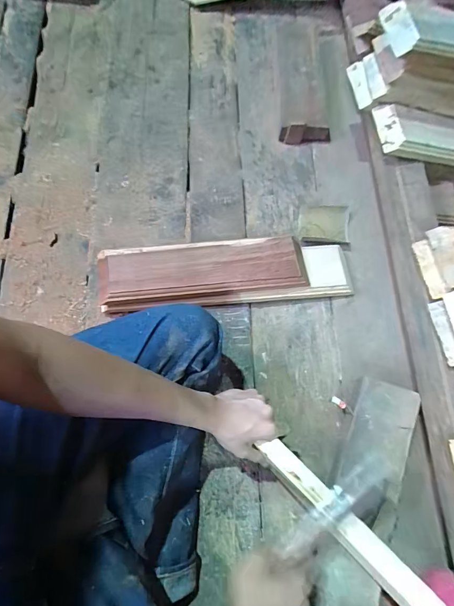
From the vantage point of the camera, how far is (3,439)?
371 mm

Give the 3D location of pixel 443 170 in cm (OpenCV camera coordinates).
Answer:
(45.6, -27.1, 83.4)

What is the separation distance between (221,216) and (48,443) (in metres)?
0.553

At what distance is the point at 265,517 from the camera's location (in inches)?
21.54

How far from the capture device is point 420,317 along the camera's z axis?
2.054 ft

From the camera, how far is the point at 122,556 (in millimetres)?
390

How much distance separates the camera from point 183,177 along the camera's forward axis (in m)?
0.791

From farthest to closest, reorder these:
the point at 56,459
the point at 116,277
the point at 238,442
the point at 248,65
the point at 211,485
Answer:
the point at 248,65 → the point at 116,277 → the point at 211,485 → the point at 238,442 → the point at 56,459

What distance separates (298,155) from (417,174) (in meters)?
0.247

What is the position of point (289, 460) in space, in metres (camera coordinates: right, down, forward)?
(0.085, 0.224, 0.473)

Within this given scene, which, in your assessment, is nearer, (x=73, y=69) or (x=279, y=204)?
(x=279, y=204)

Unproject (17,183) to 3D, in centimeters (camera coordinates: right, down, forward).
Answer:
(-44.4, -24.4, 73.8)

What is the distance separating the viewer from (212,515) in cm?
53.3

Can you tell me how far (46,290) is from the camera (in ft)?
2.159

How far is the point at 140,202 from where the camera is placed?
0.757 metres

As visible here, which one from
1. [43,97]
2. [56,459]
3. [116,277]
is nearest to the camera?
[56,459]

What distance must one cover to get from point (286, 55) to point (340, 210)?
15.85 inches

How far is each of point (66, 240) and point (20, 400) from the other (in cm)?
46.8

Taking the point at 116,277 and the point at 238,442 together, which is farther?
the point at 116,277

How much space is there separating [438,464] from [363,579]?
20.2cm

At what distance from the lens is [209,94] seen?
912 mm

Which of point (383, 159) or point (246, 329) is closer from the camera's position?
point (246, 329)

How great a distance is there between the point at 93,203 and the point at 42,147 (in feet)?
0.637
